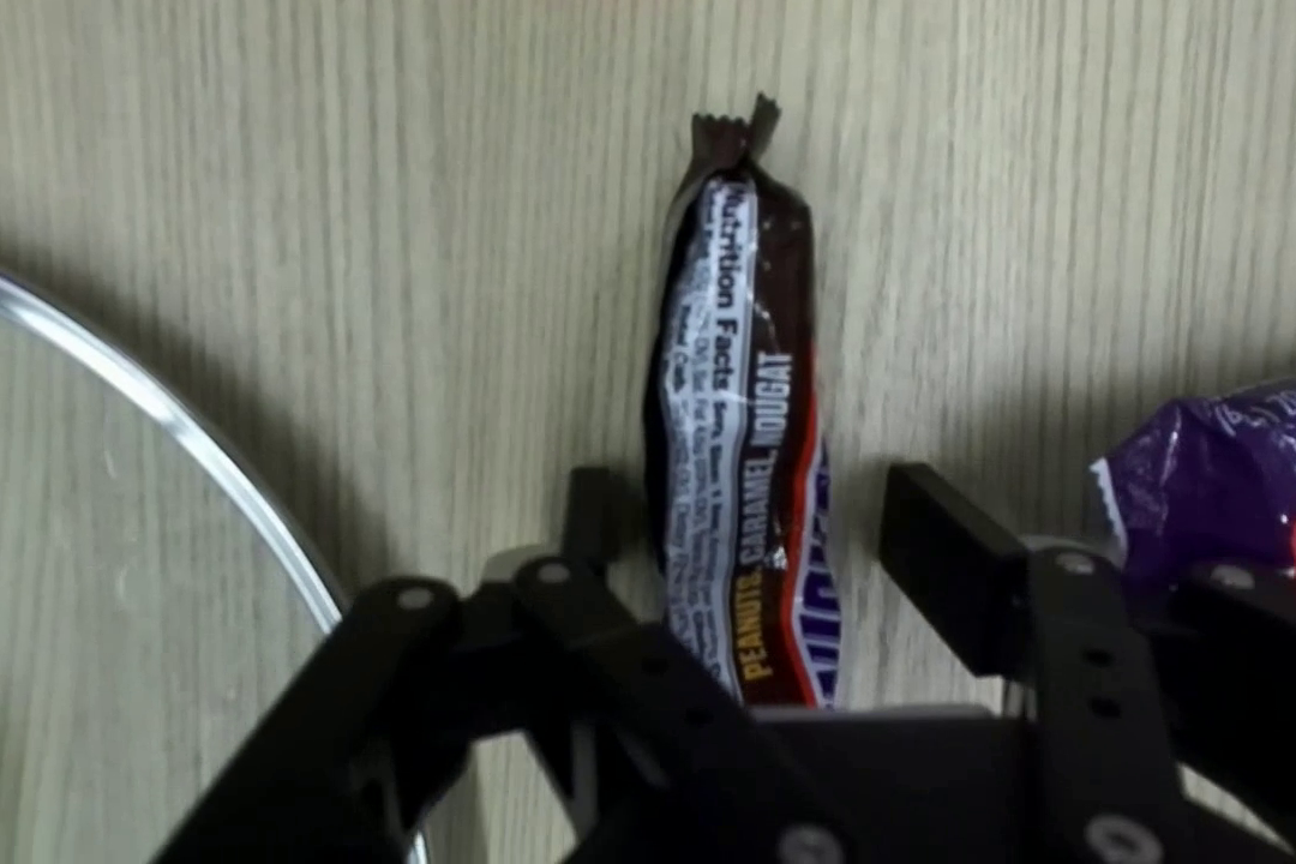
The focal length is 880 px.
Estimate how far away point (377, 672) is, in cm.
10.1
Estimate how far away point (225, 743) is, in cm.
17.4
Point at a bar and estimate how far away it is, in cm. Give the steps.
Position in the image: (739, 360)
Endpoints: (643, 412), (818, 400)
Span in the image = √((818 - 643)² + (412 - 400)²) = 175 px
Real span ≈ 2.9 cm
Depth = focal length · real span / span in the image = 880 · 2.9 / 175 = 14.6 cm
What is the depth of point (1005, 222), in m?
0.163
